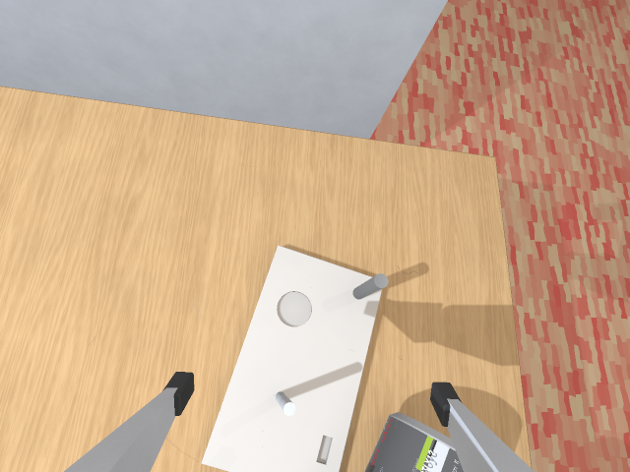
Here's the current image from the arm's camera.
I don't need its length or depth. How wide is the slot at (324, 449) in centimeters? 0.7 cm.
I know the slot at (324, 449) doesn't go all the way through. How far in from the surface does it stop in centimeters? 0.4 cm.
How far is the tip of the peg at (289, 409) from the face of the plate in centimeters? 6.3 cm.
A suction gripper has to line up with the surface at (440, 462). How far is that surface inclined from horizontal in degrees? 25 degrees.
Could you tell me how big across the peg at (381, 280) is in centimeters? 1.0 cm.
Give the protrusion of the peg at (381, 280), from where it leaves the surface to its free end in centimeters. 5.3 cm.
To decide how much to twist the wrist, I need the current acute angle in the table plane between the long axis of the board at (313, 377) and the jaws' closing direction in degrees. 75 degrees.
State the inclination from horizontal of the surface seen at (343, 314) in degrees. 0 degrees.
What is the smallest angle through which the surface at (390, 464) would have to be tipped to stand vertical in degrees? 25 degrees.
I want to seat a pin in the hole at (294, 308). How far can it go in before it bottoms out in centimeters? 0.3 cm.
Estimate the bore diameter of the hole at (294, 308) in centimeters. 2.7 cm.
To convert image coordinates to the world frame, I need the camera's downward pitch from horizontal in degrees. 70 degrees.
